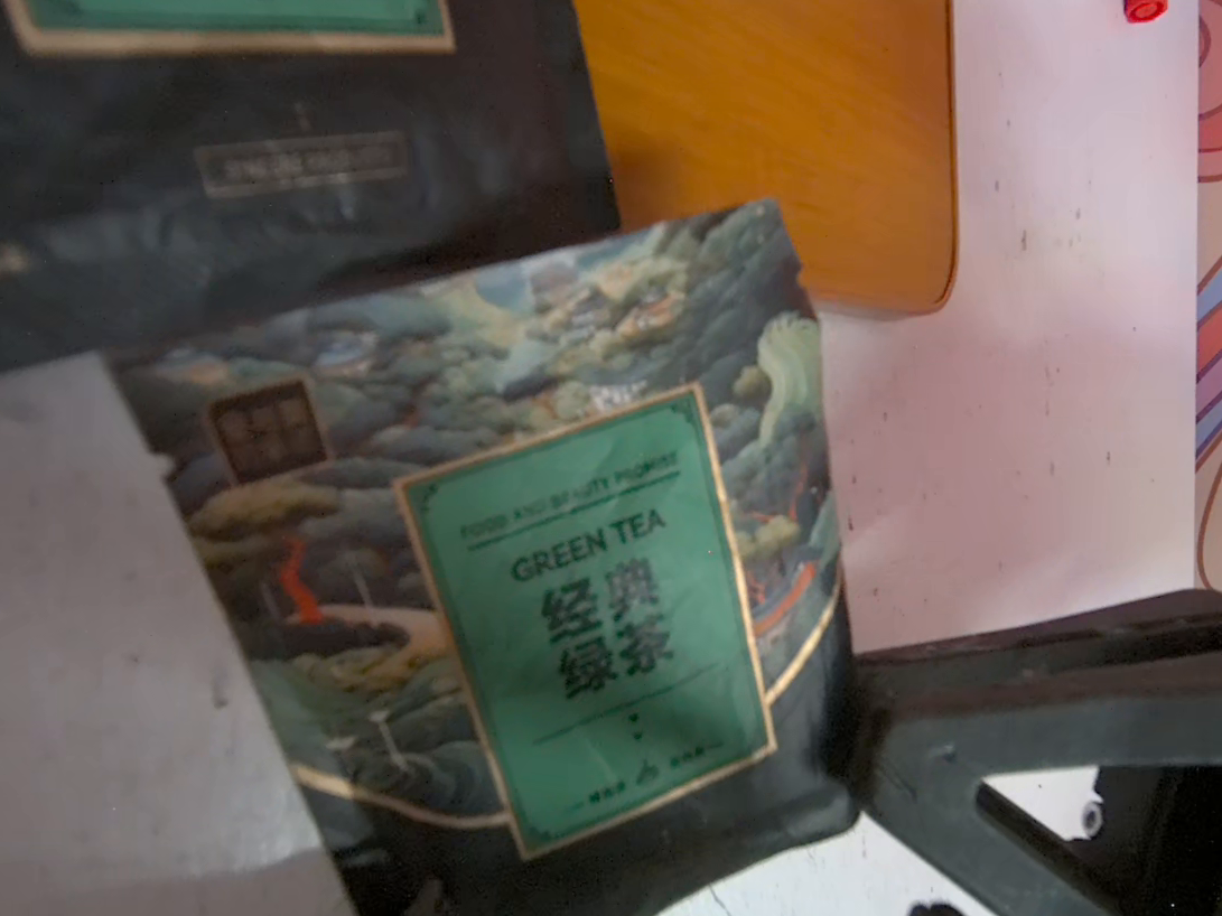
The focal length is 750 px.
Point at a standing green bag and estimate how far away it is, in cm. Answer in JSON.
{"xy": [588, 616], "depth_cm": 9.4}
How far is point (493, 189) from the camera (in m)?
0.087
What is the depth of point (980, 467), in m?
0.226
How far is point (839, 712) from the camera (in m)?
0.116
